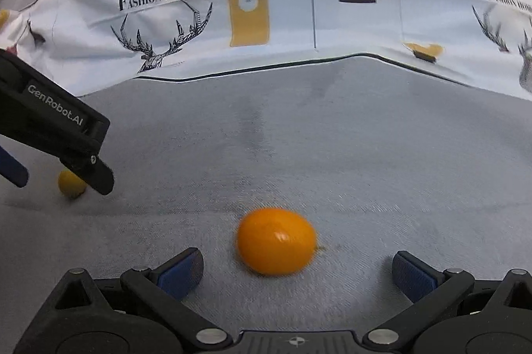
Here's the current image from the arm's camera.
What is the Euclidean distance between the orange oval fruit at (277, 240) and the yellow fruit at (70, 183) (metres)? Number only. 0.182
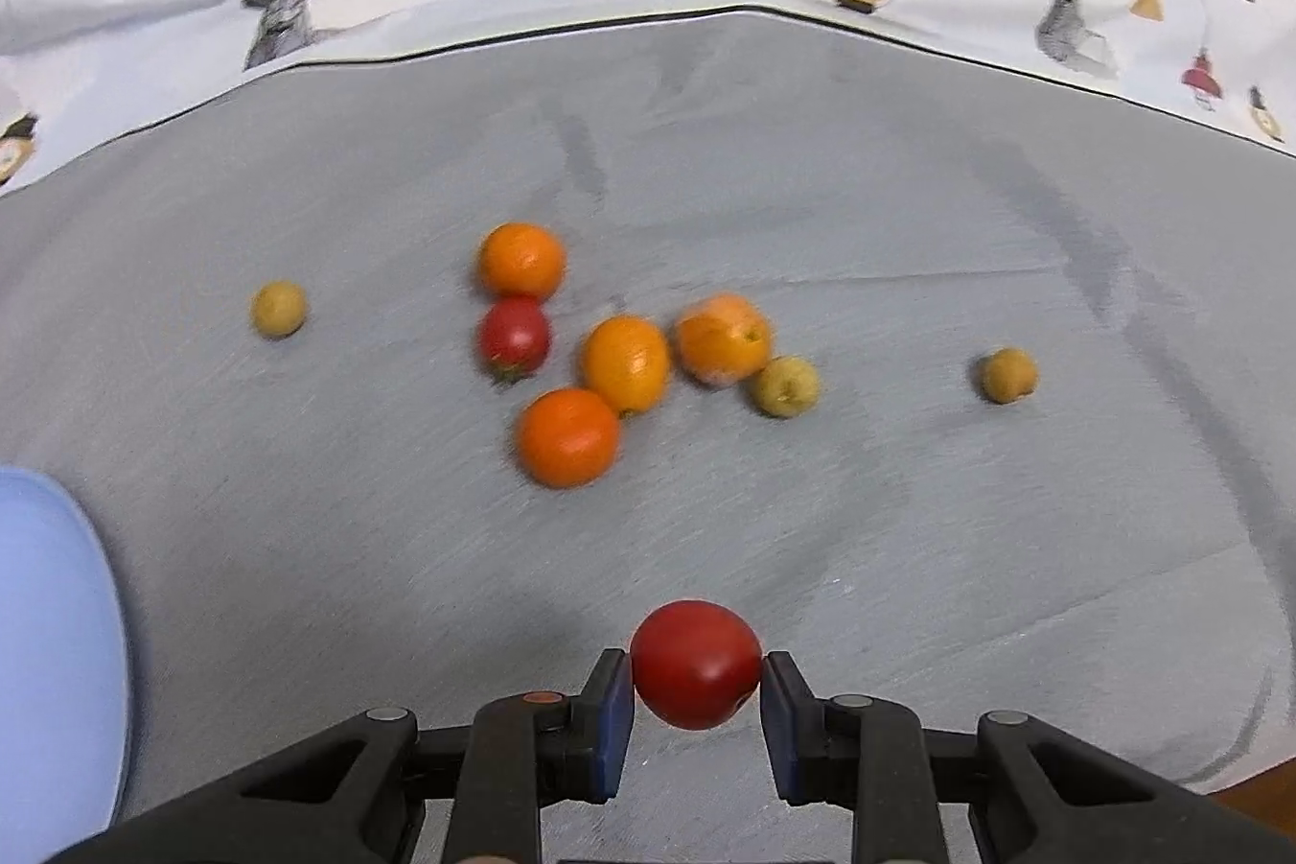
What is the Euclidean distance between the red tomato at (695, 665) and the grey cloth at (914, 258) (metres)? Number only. 0.281
